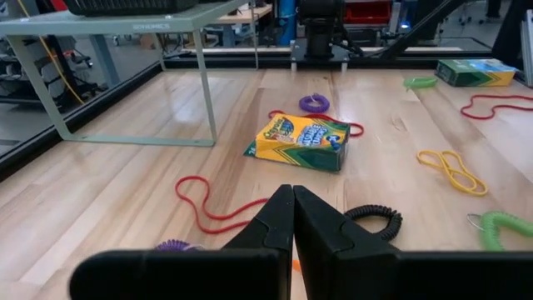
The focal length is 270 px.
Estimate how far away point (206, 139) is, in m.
0.368
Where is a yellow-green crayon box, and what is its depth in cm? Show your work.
Position in the image: (298, 141)
Edges: (258, 134), (345, 149)
Size in pixels = √((345 − 258)² + (149 − 134)²) = 88 px
True size ≈ 10.1 cm
Depth = focal length × true size ÷ size in pixels = 270 × 10.1 ÷ 88 = 31.0 cm
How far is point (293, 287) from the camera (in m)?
0.191
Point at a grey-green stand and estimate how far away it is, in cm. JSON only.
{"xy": [62, 23], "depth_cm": 28.5}
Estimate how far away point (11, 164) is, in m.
0.322
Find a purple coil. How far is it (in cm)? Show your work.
Position in the image: (313, 103)
Edges: (299, 103), (329, 103)
Size in pixels = 329 − 299 = 30 px
True size ≈ 4.7 cm
Depth = focal length × true size ÷ size in pixels = 270 × 4.7 ÷ 30 = 42.3 cm
